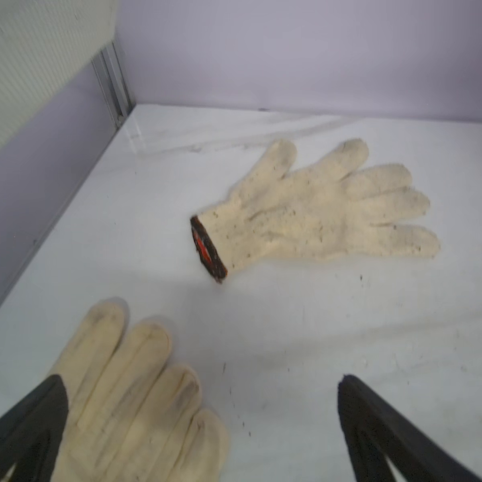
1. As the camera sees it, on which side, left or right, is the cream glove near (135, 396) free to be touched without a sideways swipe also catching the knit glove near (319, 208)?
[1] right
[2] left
2
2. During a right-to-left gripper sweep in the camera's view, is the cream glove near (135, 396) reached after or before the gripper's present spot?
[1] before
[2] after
2
